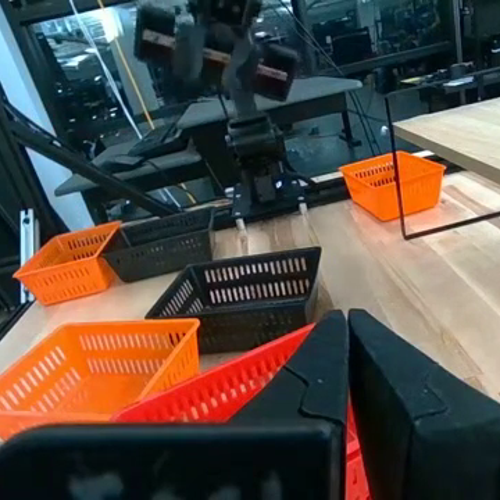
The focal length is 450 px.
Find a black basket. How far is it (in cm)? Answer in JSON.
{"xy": [165, 243], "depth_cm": 63.6}
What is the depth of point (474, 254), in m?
0.516
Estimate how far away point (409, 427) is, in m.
0.061
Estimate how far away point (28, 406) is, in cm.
38.4
